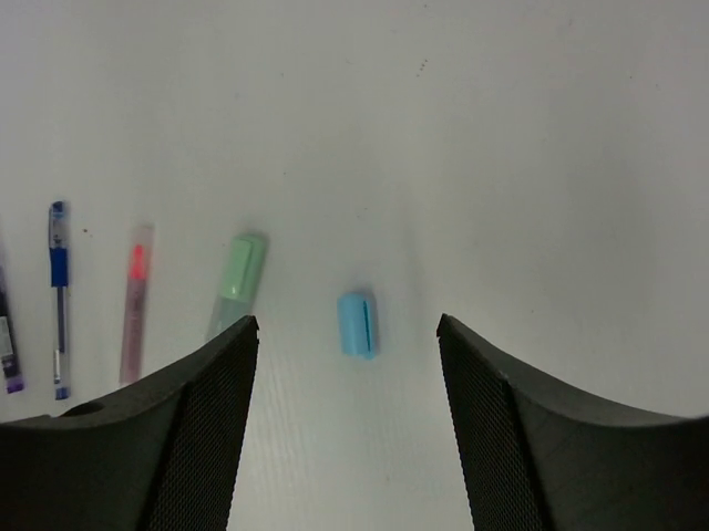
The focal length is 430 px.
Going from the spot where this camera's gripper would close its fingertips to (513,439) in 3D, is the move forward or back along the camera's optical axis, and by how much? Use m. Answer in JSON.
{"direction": "back", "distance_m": 0.067}

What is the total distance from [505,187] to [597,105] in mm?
85

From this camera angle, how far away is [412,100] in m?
0.310

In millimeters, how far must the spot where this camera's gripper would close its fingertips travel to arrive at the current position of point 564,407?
84

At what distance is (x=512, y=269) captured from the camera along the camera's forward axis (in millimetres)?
292

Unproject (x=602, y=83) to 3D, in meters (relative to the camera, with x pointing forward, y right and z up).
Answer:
(0.296, 0.172, 0.127)

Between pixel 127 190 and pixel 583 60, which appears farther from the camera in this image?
pixel 127 190

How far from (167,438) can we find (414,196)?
0.252 meters

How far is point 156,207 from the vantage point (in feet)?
1.070

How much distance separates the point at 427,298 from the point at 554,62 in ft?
0.618

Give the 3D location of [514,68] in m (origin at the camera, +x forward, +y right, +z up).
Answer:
(0.304, 0.115, 0.140)

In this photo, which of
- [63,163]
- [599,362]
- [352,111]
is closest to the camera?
[599,362]

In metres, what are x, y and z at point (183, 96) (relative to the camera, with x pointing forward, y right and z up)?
(0.332, -0.130, 0.131)

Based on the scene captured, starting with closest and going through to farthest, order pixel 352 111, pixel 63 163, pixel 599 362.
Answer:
pixel 599 362 < pixel 352 111 < pixel 63 163

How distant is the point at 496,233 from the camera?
29.5 centimetres

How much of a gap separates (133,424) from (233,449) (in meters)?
0.058

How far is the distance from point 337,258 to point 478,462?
0.212m

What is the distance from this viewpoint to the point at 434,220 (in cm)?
30.1

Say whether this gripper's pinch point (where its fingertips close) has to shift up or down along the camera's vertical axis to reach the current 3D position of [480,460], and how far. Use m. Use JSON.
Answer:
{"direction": "down", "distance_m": 0.026}

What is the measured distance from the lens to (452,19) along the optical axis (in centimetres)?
31.2

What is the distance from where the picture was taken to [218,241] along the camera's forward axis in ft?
1.042

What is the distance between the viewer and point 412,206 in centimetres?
30.3

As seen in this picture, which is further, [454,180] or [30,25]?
[30,25]

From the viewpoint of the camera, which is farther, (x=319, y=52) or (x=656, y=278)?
(x=319, y=52)

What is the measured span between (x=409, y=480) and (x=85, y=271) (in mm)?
282

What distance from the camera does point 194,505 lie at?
90mm

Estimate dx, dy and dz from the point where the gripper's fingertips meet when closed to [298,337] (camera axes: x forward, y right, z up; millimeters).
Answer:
(156, -36, -29)
